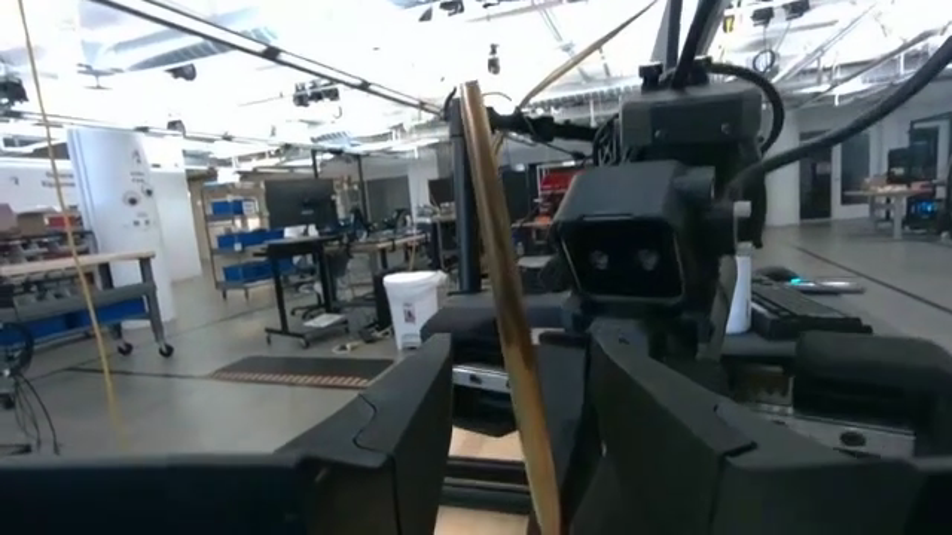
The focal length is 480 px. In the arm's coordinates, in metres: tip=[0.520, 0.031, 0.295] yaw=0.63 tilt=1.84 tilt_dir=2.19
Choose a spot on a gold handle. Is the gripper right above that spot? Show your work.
Gold handle: pixel (546, 488)
Spot straight below the gripper: (525, 356)
Error right in the image ≈ 0.004 m
Error up in the image ≈ 0.011 m (as if seen from straight overhead; perspective puts the point's pixel below the landing spot)
Image right, in the arm's axes = (cos(yaw), sin(yaw)) = (cos(0.63), sin(0.63)) = (0.808, 0.589)
Image up, in the arm's axes = (-sin(yaw), cos(yaw)) = (-0.589, 0.808)
Move = error right * image right + error up * image up = 0.004 * (0.808, 0.589) + 0.011 * (-0.589, 0.808) = (-0.003, 0.011) m
Target = tip + move = (0.520, 0.031) + (-0.003, 0.011) = (0.517, 0.042) m
Distance to move = sqrt((-0.003)^2 + 0.011^2) = 0.011 m
Lined up (within 0.02 m)? 0.011 < 0.02, so yes
